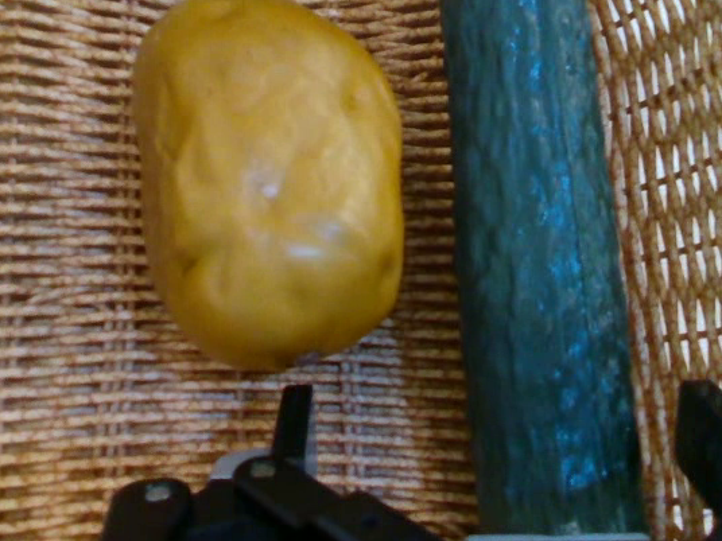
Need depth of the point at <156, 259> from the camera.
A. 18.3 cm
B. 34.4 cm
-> A
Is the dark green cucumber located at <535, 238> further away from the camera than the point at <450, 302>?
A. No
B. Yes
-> A
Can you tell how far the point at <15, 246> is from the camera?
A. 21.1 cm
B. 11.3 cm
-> A
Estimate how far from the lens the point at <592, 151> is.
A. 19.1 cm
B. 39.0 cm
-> A
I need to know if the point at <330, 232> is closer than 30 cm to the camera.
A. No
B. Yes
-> B
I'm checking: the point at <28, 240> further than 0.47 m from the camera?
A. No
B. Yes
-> A
